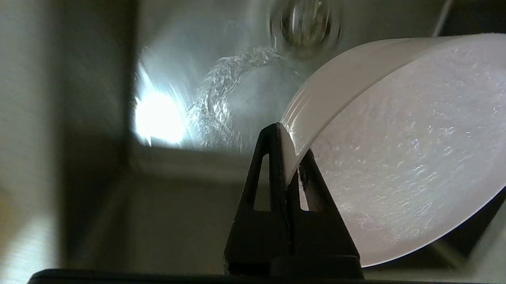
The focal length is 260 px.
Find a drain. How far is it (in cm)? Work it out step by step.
Position in the image: (304, 19)
Opposite edges: (270, 28), (340, 28)
Size in the image = 340 − 270 = 70 px
Actual size ≈ 11.5 cm
Distance = focal length × actual size / size in the image = 260 × 11.5 / 70 = 42.7 cm
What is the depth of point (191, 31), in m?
0.369
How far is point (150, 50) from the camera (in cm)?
36.5
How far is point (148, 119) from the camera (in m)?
0.398
